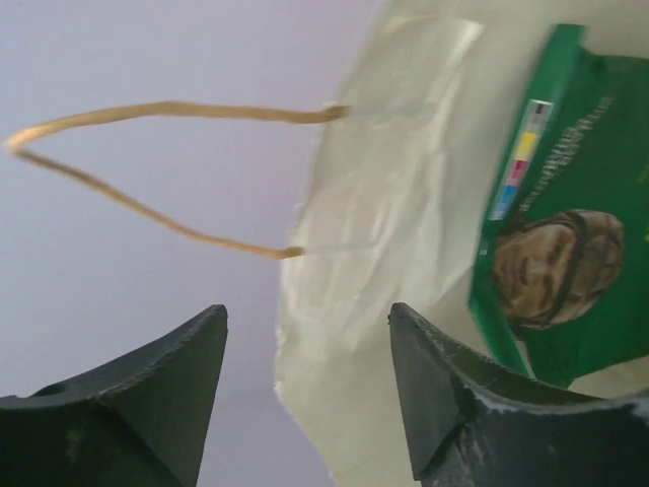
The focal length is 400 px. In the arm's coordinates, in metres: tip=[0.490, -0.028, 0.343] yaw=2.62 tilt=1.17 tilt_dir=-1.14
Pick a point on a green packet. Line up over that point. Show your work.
Green packet: at (591, 161)
Spot straight below the gripper: (564, 257)
Error right in the image ≈ 0.012 m
Error up in the image ≈ 0.053 m
Image right, in the arm's axes = (cos(yaw), sin(yaw)) = (cos(2.62), sin(2.62)) = (-0.867, 0.498)
Image up, in the arm's axes = (-sin(yaw), cos(yaw)) = (-0.498, -0.867)
Move = error right × image right + error up × image up = 0.012 × (-0.867, 0.498) + 0.053 × (-0.498, -0.867) = (-0.037, -0.040) m
Goal = tip + move = (0.490, -0.028) + (-0.037, -0.040) = (0.453, -0.068) m
Distance to move = √((-0.037)² + (-0.040)²) = 0.054 m
Lined up before the move (within 0.02 m)? 0.054 ≥ 0.02, so no
